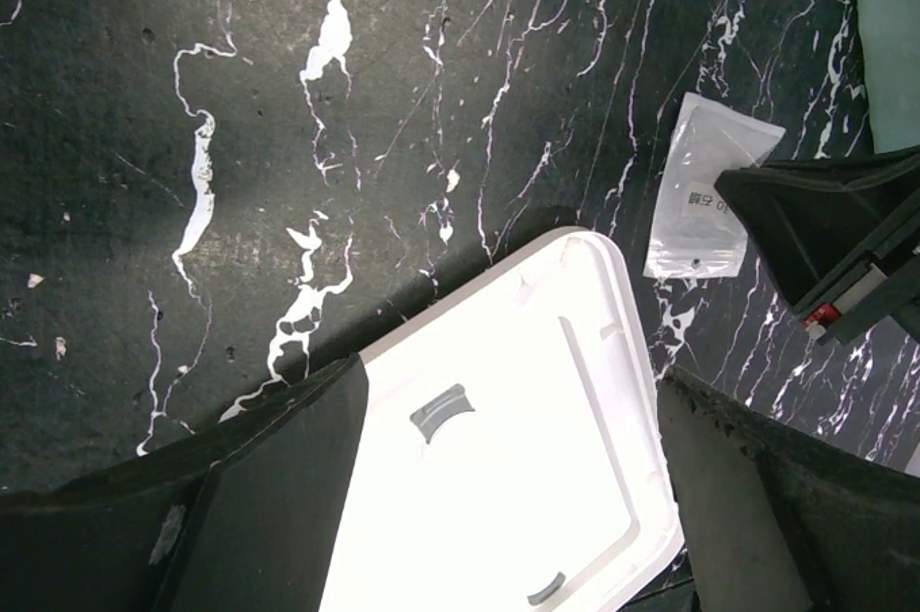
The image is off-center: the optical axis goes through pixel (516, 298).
**Question:** If the camera's axes are x right, y down, z forward, what are the coordinates of the white packet relative to the camera, in inches?
**Answer:** [4.1, -1.1, 13.2]

**Question:** what's the x/y/z offset of the white lid from the fingertips in inches? camera axes: x right, y down, z forward
**Answer:** [-0.1, 4.4, 7.4]

